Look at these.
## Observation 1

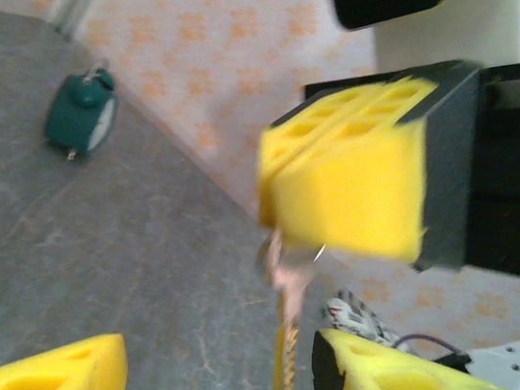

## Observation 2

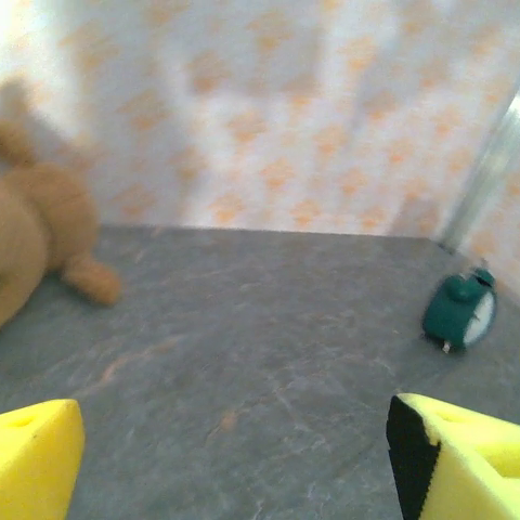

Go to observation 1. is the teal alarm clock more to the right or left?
Left
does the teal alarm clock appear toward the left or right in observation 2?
Right
